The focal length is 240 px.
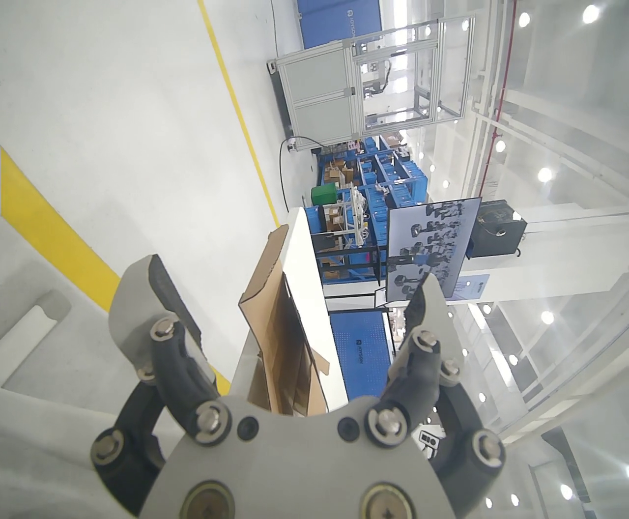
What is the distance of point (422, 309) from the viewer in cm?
10.0

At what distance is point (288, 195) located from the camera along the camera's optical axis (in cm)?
275.9

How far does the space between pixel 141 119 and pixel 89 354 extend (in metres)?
0.774

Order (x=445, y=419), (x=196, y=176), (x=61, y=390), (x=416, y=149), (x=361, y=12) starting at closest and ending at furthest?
(x=445, y=419) → (x=61, y=390) → (x=196, y=176) → (x=361, y=12) → (x=416, y=149)

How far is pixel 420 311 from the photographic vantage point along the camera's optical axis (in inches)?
3.99

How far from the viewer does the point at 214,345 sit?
43.85 inches

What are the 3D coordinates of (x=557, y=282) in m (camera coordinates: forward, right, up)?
(3.151, 3.710, -0.275)

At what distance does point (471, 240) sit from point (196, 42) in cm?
349.3

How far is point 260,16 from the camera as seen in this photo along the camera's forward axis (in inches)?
88.79

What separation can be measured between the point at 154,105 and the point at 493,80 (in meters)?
6.859

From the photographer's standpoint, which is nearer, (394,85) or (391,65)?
(391,65)

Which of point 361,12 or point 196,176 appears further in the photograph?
point 361,12

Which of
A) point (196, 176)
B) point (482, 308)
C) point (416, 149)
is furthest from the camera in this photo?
point (416, 149)

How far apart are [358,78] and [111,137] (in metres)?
2.688

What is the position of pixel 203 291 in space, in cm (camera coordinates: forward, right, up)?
(107.4, -44.8, -12.6)

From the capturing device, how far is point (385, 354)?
3543 millimetres

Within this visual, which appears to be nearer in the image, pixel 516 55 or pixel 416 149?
pixel 516 55

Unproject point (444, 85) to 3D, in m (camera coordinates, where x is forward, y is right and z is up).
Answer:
(2.712, 1.750, 2.174)

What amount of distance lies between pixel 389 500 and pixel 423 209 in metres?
2.423

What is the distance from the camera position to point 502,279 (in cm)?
327.1

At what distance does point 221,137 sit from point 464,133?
6.364 metres

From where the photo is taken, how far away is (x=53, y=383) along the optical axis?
1.589 feet

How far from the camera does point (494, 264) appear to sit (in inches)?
125.45
